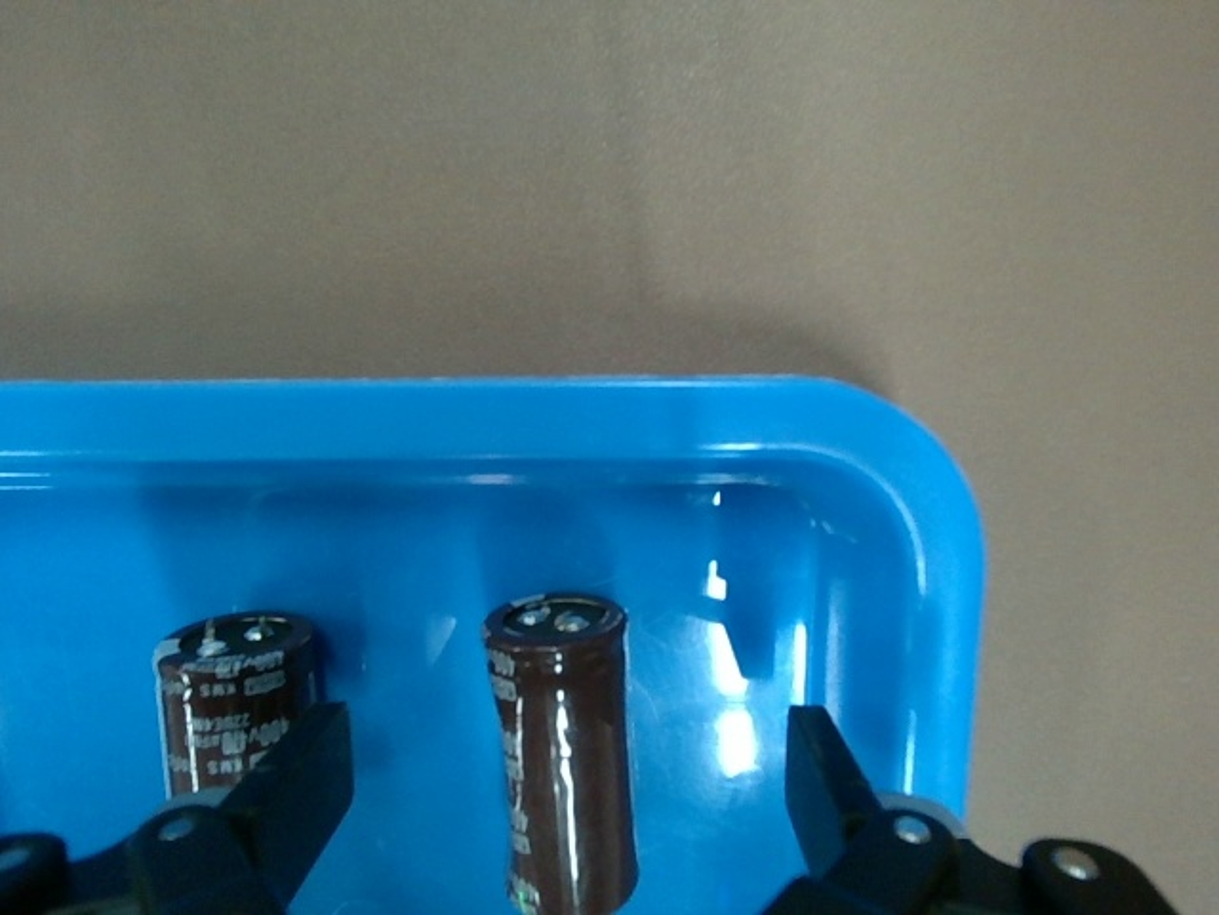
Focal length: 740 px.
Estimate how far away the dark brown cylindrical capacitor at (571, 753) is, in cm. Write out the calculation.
True span ~ 2.4 cm
Edges: (505, 757), (625, 751)
Apparent span = sqrt((625 - 505)**2 + (757 - 751)**2) = 120 px
Distance = focal length * true span / apparent span = 740 * 2.4 / 120 = 14.8 cm
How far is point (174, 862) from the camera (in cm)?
9.7
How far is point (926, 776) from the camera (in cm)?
14.0
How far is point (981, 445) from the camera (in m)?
0.16
